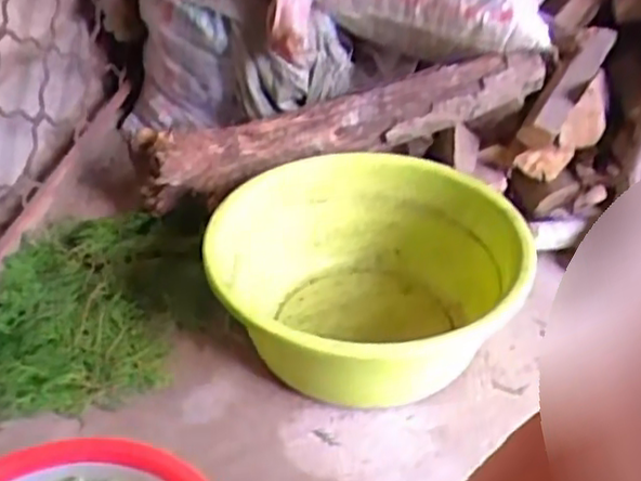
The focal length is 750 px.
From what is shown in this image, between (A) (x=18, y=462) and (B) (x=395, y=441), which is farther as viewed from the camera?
(B) (x=395, y=441)

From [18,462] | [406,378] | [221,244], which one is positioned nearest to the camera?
[18,462]

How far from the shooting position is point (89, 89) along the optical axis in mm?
1523

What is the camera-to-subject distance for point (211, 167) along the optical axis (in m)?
1.26

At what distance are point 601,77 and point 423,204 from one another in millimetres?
419

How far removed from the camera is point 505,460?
35.4cm

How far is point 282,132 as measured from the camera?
50.02 inches

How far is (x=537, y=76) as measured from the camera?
1.31 m

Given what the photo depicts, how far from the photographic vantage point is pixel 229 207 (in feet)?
3.69

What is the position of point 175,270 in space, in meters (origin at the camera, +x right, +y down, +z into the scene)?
(-0.230, 0.047, 1.203)

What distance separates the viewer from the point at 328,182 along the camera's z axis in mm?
1210

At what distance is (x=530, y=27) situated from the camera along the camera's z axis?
4.119 feet

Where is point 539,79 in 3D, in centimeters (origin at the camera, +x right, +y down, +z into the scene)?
(38.5, -28.2, 131.7)

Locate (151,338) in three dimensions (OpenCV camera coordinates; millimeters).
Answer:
(-254, 147, 1133)

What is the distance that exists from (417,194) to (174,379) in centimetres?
47.2

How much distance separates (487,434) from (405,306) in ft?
0.90

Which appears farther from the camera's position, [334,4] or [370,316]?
[334,4]

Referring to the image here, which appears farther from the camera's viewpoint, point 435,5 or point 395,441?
point 435,5

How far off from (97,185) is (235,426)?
2.009 feet

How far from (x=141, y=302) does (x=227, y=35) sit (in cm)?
52.8

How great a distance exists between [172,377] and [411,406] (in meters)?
0.34

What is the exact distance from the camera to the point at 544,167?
1344 millimetres

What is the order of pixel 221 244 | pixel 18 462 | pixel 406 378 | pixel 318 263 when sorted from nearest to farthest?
pixel 18 462 < pixel 406 378 < pixel 221 244 < pixel 318 263
